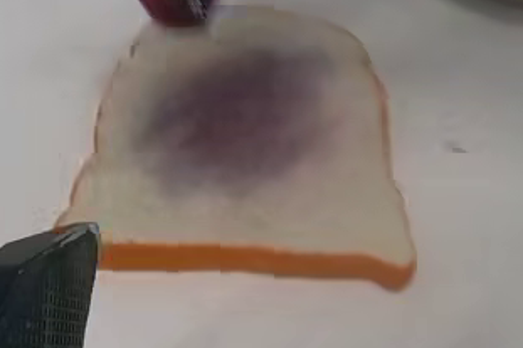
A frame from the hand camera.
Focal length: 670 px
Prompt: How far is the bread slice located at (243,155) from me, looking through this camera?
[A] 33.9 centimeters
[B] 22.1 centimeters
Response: [B]

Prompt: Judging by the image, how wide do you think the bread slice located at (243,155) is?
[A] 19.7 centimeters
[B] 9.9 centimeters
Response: [B]

